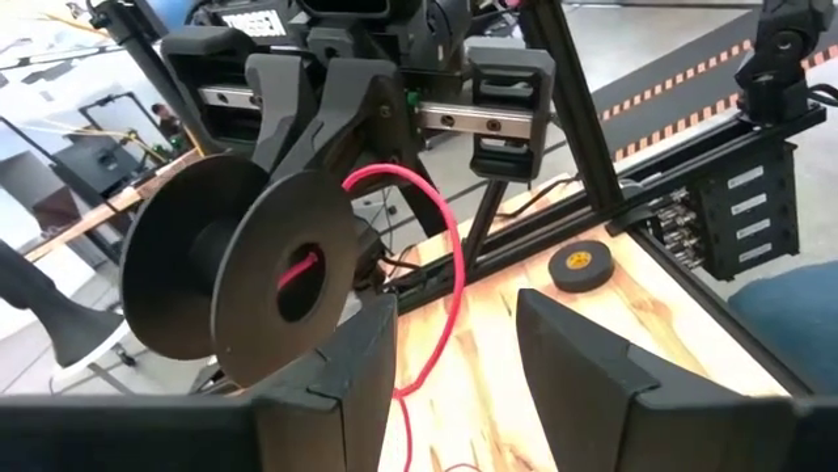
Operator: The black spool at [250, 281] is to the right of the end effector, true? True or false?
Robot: False.
